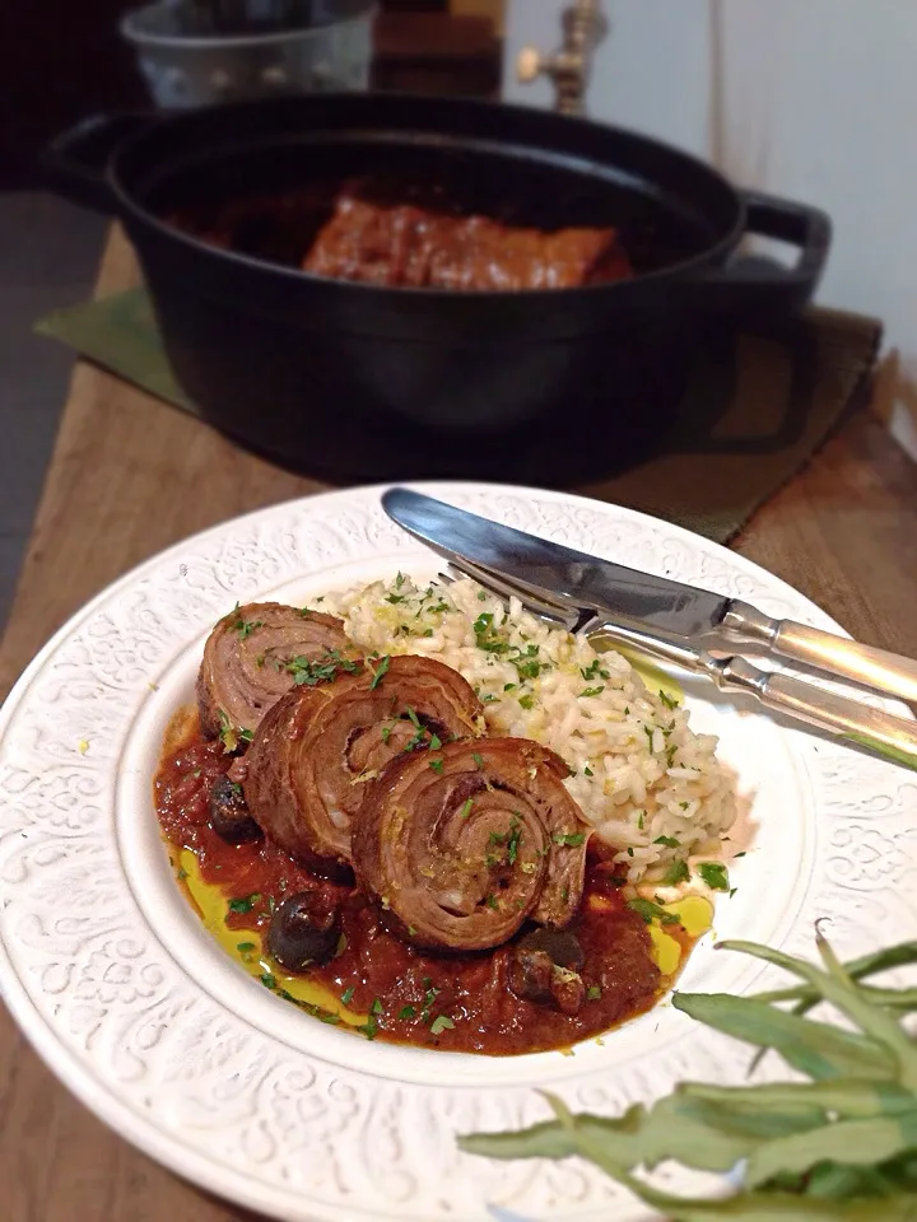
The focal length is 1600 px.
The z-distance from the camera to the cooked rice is 522 mm.
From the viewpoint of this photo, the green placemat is 679 mm away.
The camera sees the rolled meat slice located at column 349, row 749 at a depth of 496 mm.
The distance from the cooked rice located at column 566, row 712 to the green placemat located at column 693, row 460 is 195 mm.
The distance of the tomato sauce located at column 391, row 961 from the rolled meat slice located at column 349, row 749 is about 67 mm.
